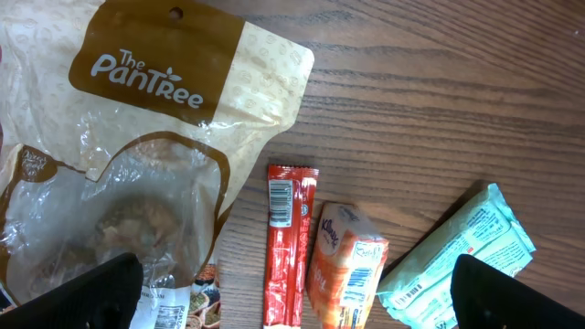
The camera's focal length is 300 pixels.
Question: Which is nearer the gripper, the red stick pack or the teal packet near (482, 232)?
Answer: red stick pack

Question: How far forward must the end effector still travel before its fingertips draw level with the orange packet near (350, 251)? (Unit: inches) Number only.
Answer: 2.4

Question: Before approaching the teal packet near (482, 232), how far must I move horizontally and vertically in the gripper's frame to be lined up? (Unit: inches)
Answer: right 5.7, down 2.9

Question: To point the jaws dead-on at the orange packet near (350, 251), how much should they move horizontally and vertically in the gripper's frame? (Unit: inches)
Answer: right 1.3, down 1.9

